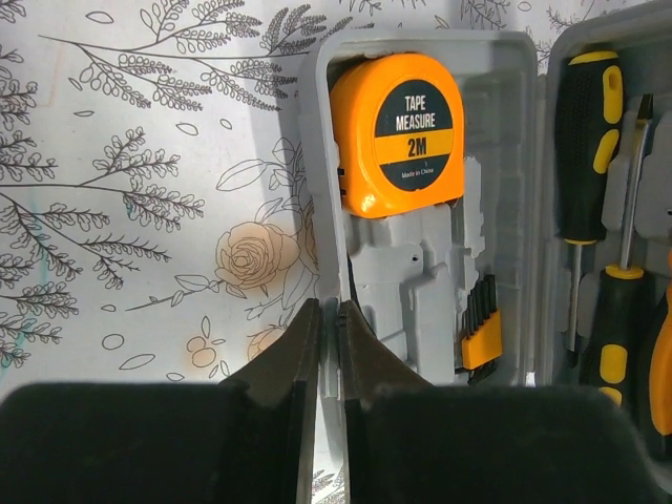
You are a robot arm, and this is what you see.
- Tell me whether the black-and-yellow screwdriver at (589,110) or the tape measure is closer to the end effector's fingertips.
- the tape measure
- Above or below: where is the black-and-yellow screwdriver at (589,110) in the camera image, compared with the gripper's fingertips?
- above
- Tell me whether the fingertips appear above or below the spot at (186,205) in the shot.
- below
